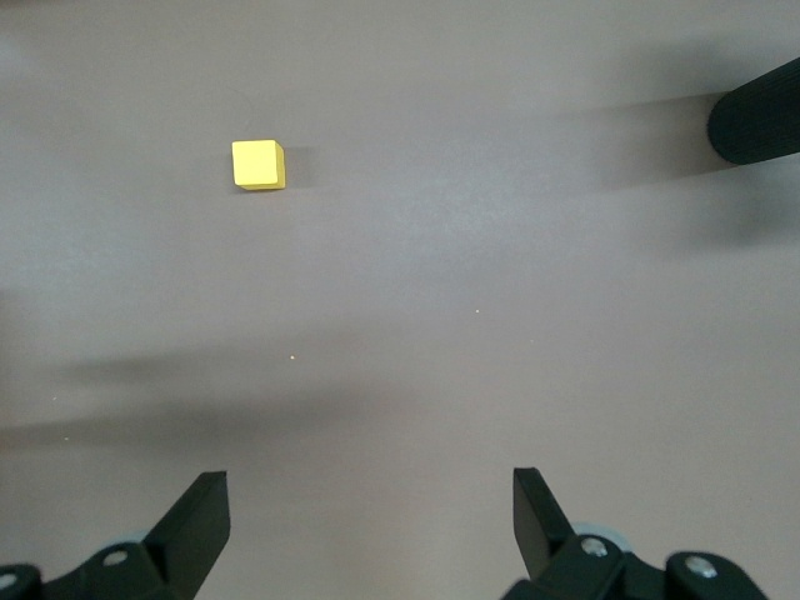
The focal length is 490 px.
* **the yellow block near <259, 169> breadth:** 2.2 inches
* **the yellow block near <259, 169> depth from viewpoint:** 21.7 inches
